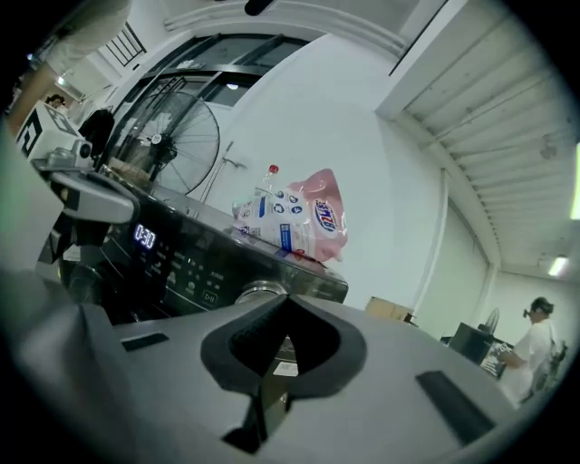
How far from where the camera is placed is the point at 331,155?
3.144 feet

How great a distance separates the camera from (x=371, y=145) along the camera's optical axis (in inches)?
39.20

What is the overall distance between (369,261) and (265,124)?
1348 millimetres

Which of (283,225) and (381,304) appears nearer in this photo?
(283,225)

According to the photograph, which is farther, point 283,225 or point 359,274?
point 359,274

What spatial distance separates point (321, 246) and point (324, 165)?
88.3 centimetres

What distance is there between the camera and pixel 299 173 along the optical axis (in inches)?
36.83

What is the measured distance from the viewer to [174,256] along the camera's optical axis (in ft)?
0.425

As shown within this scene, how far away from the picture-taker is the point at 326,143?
958 mm

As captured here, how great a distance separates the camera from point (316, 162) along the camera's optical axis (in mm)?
947

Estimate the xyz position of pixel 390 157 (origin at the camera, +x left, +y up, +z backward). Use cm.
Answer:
(-91.7, 66.2, -101.3)

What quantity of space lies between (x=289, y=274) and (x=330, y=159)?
1.041 m

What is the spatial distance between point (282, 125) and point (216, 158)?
56.9cm

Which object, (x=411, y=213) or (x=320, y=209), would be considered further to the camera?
(x=411, y=213)

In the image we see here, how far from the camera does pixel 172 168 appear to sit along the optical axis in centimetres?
77.8

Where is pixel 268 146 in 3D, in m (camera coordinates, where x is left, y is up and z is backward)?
(0.165, 0.615, -0.921)

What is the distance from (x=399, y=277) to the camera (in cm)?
98.5

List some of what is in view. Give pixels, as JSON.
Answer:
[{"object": "dial", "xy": [256, 291]}]
